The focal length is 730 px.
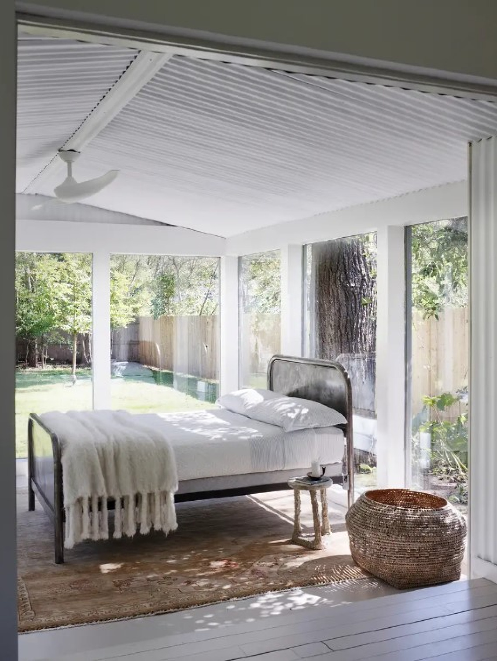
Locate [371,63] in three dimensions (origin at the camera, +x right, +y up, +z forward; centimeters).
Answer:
(45, 99, 272)

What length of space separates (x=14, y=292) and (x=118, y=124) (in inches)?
113

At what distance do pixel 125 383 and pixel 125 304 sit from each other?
34.0 inches

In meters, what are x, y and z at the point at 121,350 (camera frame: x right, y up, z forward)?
(-1.39, -0.22, 8.02)

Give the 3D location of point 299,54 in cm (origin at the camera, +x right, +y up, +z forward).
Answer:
(18, 99, 263)

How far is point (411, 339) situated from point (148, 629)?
2.91 m

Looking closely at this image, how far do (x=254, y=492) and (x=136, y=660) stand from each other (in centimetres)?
238

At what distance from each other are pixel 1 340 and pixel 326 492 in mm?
4330

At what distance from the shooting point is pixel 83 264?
25.7ft

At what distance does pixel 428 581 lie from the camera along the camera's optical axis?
390 cm

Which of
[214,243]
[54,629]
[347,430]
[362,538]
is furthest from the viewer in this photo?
[214,243]

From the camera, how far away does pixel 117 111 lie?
455 centimetres

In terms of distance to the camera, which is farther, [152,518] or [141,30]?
[152,518]

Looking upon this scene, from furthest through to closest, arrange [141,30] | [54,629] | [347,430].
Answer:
1. [347,430]
2. [54,629]
3. [141,30]

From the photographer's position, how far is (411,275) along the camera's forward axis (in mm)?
5398

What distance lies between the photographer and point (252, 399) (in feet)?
19.6

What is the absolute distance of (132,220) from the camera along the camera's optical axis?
319 inches

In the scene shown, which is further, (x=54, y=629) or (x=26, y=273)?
(x=26, y=273)

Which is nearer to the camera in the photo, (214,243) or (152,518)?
(152,518)

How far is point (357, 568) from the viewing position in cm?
427

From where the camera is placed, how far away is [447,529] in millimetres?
3926

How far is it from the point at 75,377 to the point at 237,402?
2.43 meters

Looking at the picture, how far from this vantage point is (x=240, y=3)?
8.09ft
